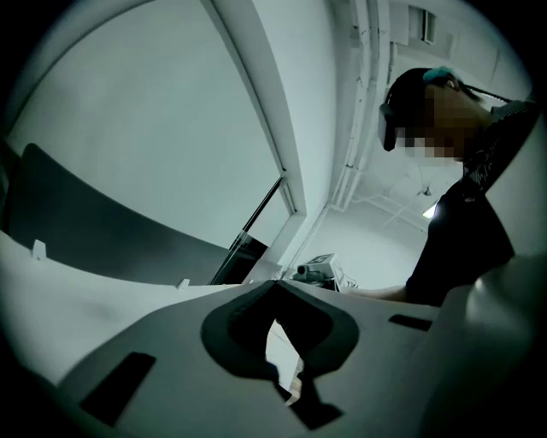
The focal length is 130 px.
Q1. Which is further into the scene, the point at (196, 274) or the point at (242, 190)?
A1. The point at (242, 190).

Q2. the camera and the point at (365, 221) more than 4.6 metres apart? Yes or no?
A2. No.

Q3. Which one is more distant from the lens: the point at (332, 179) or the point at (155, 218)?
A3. The point at (332, 179).

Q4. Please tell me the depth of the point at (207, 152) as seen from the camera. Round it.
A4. About 0.50 metres.

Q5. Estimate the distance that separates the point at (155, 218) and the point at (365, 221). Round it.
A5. About 3.66 metres.

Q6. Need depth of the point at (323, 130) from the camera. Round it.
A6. About 1.03 metres.

